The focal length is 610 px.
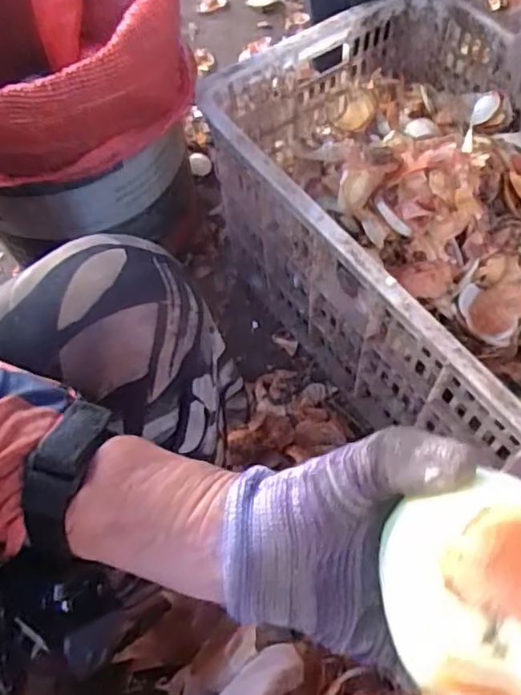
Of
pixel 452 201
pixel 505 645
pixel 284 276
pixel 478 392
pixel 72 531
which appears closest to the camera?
pixel 505 645

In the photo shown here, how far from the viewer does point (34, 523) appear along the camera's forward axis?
30.0cm

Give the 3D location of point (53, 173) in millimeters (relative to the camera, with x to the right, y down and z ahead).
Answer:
(-199, -171, 589)

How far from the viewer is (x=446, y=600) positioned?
21.0cm

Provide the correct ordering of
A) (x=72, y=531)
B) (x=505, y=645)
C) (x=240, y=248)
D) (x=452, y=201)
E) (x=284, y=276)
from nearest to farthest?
(x=505, y=645)
(x=72, y=531)
(x=452, y=201)
(x=284, y=276)
(x=240, y=248)

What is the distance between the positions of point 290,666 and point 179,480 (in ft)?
1.304

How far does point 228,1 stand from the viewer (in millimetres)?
1123

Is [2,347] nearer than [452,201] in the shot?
Yes

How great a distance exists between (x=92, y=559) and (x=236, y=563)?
7.7 cm

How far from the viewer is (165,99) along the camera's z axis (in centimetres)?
59.6

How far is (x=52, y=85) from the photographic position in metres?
0.515

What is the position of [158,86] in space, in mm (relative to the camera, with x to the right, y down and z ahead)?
(-97, -251, 568)

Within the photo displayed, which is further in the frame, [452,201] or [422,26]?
[422,26]

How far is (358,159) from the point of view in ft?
2.156

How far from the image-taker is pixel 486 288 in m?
0.655

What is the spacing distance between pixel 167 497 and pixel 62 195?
0.449m

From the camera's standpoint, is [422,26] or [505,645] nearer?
[505,645]

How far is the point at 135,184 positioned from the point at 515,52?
41.3 centimetres

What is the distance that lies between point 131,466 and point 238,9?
105.2 cm

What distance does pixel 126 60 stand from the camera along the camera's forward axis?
0.529 m

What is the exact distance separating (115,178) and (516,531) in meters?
0.544

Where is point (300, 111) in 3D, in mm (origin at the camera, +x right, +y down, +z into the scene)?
(51, -300, 741)

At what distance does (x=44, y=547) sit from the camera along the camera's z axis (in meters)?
0.315
